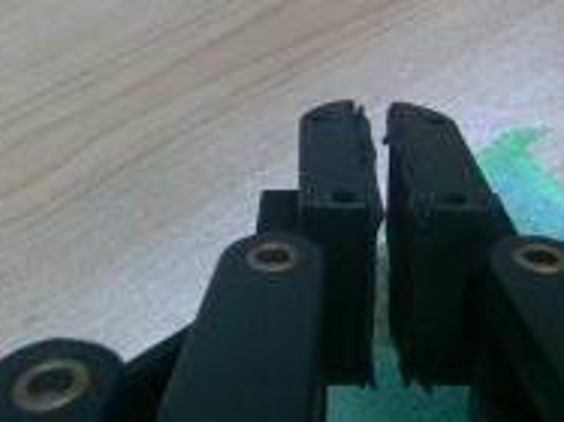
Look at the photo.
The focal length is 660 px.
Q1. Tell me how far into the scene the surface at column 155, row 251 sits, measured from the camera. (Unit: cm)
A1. 15.2 cm or so.

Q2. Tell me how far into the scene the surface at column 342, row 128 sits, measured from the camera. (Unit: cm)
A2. 10.9 cm or so.

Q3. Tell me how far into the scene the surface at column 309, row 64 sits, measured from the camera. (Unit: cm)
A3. 16.8 cm or so.

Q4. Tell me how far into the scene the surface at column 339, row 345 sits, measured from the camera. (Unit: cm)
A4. 8.9 cm or so.

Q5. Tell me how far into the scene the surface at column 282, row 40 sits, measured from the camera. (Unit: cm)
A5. 17.1 cm or so.

